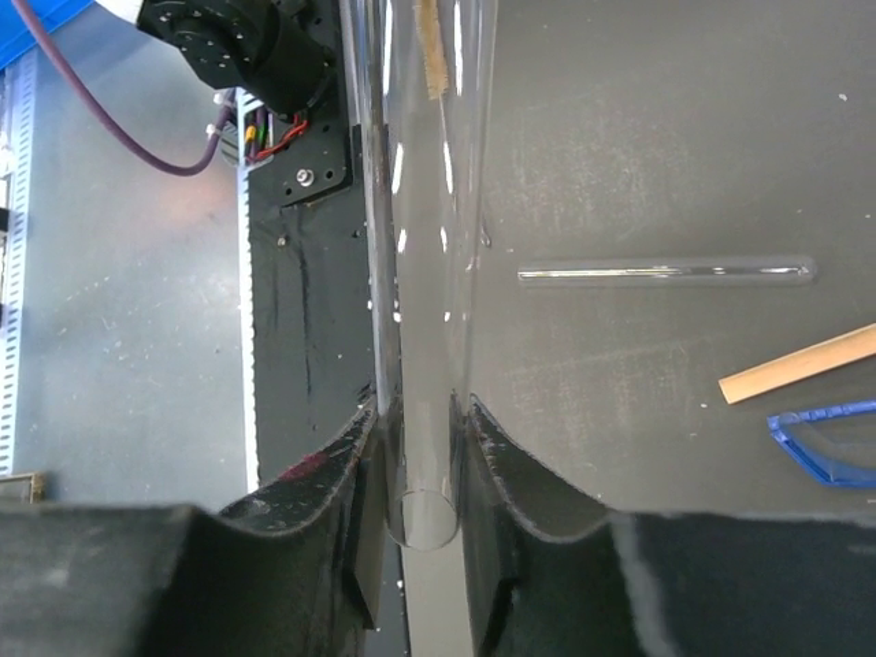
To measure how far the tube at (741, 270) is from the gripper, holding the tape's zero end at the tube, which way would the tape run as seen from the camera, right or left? Left
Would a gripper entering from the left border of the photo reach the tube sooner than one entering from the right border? No
